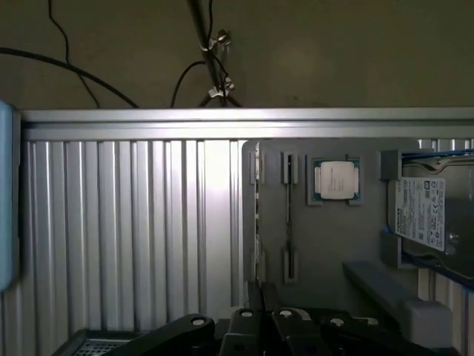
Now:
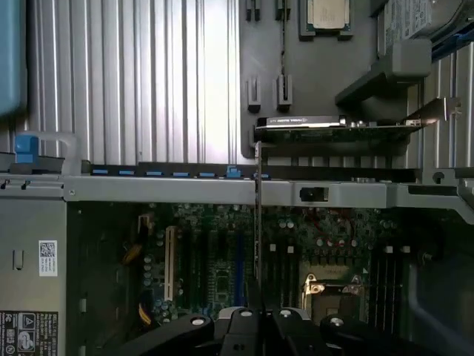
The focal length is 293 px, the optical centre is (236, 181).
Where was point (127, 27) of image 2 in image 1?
[124, 185]
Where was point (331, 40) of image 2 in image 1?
[339, 205]
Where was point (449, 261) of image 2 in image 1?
out of view
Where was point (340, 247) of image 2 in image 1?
out of view
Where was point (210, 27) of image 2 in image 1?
[212, 185]
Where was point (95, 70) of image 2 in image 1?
[91, 230]
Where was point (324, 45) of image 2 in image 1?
[332, 210]
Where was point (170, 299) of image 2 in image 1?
out of view
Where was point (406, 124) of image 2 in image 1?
hidden
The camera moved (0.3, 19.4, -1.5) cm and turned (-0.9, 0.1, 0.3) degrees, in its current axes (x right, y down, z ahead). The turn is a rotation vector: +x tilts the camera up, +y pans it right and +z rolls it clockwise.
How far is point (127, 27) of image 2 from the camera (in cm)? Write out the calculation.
In image 1: (124, 185)
Lens distortion: small
Corrected for the turn = (124, 185) rotated by (0.9, -0.1, -0.3) degrees = (123, 181)
Disparity in y = 181 - 27 = 154 px
Pixels from centre = 181 - 181 = 0 px
Depth = (focal length × move down - pixels from centre × move ahead) / disparity = (293 × 19.4 - 0 × (-1.5)) / 154 = (5684.2 - 0) / 154 = 5684.2 / 154 = 36.9 cm
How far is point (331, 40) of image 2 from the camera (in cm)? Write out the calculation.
In image 1: (339, 205)
Lens distortion: small
Corrected for the turn = (339, 205) rotated by (0.9, -0.1, -0.3) degrees = (338, 200)
Disparity in y = 200 - 40 = 160 px
Pixels from centre = 200 - 181 = 19 px
Depth = (focal length × move down - pixels from centre × move ahead) / disparity = (293 × 19.4 - 19 × (-1.5)) / 160 = (5684.2 - (-28.5)) / 160 = 5712.7 / 160 = 35.7 cm
